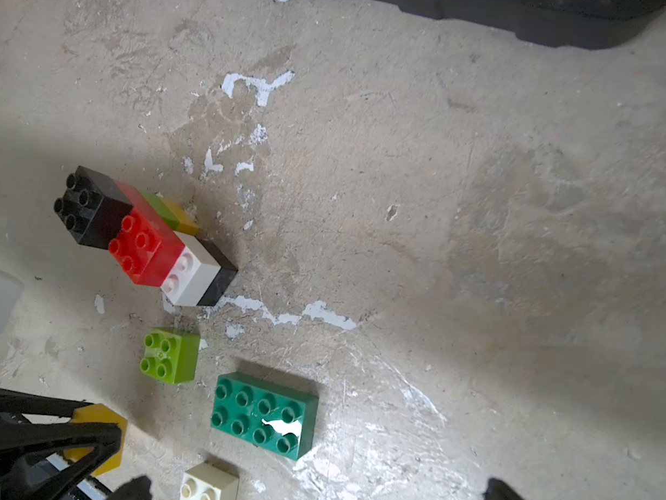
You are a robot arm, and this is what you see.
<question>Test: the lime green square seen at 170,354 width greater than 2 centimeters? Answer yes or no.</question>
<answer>yes</answer>
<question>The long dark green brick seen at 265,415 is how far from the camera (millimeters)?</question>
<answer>It's roughly 214 millimeters from the lens.</answer>
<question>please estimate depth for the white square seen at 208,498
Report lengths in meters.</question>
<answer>About 0.228 meters from the camera.</answer>
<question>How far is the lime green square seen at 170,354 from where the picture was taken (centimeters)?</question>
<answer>Depth: 25.3 centimeters.</answer>
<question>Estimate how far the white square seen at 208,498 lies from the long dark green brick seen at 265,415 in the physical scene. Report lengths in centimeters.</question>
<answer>Roughly 6.6 centimeters in a straight line.</answer>
